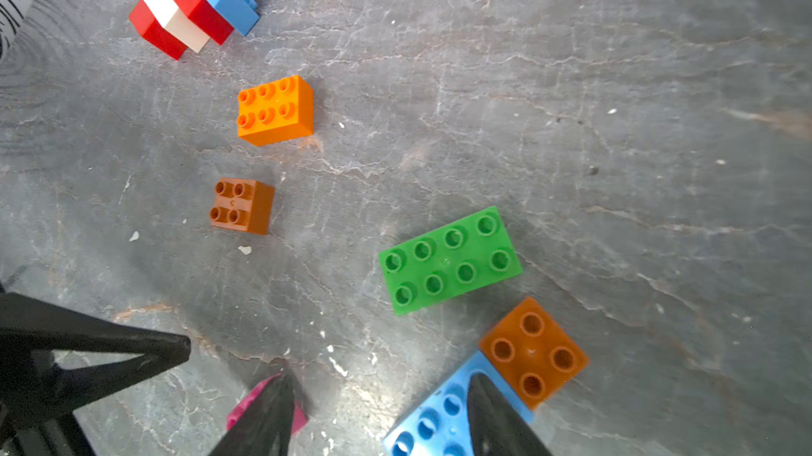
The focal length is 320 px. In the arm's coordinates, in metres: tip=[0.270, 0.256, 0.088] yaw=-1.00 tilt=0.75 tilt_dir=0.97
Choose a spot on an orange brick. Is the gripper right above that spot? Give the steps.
Orange brick: at (539, 359)
Where the gripper would land: (431, 345)
Error right in the picture ≈ 0.050 m
Error up in the picture ≈ 0.001 m
Picture right, in the arm's axes = (cos(yaw), sin(yaw)) = (cos(-1.00), sin(-1.00)) = (0.540, -0.841)
Picture up, in the arm's axes = (-sin(yaw), cos(yaw)) = (0.841, 0.540)
Move = error right × picture right + error up × picture up = 0.050 × (0.540, -0.841) + 0.001 × (0.841, 0.540) = (0.028, -0.042) m
New position = tip + move = (0.270, 0.256) + (0.028, -0.042) = (0.298, 0.214) m
Distance to move = √(0.028² + (-0.042)²) = 0.050 m
Lined up (within 0.02 m)? 0.050 ≥ 0.02, so no
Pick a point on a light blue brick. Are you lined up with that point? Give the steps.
Light blue brick: at (429, 443)
Where the gripper would land: (431, 345)
Error right in the picture ≈ 0.002 m
Error up in the picture ≈ -0.037 m
Picture right, in the arm's axes = (cos(yaw), sin(yaw)) = (cos(-1.00), sin(-1.00)) = (0.540, -0.841)
Picture up, in the arm's axes = (-sin(yaw), cos(yaw)) = (0.841, 0.540)
Move = error right × picture right + error up × picture up = 0.002 × (0.540, -0.841) + (-0.037) × (0.841, 0.540) = (-0.030, -0.022) m
New position = tip + move = (0.270, 0.256) + (-0.030, -0.022) = (0.240, 0.234) m
Distance to move = √((-0.030)² + (-0.022)²) = 0.037 m
Lined up (within 0.02 m)? 0.037 ≥ 0.02, so no
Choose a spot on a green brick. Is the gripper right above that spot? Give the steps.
Green brick: at (460, 257)
Where the gripper would land: (431, 345)
Error right in the picture ≈ 0.019 m
Error up in the picture ≈ 0.041 m
Picture right, in the arm's axes = (cos(yaw), sin(yaw)) = (cos(-1.00), sin(-1.00)) = (0.540, -0.841)
Picture up, in the arm's axes = (-sin(yaw), cos(yaw)) = (0.841, 0.540)
Move = error right × picture right + error up × picture up = 0.019 × (0.540, -0.841) + 0.041 × (0.841, 0.540) = (0.045, 0.006) m
New position = tip + move = (0.270, 0.256) + (0.045, 0.006) = (0.315, 0.262) m
Distance to move = √(0.045² + 0.006²) = 0.045 m
Lined up (within 0.02 m)? 0.045 ≥ 0.02, so no
